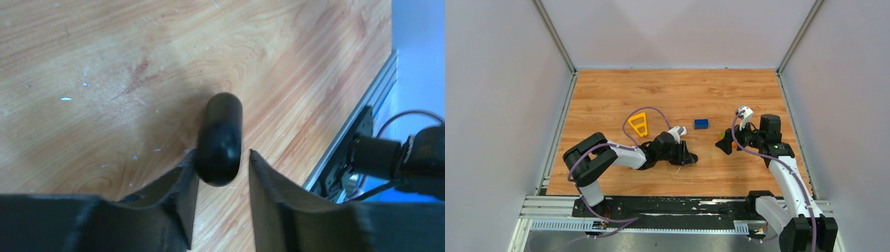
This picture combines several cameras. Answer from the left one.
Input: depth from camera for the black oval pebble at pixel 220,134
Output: 11.3 centimeters.
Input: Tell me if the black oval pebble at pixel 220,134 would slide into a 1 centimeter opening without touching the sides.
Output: no
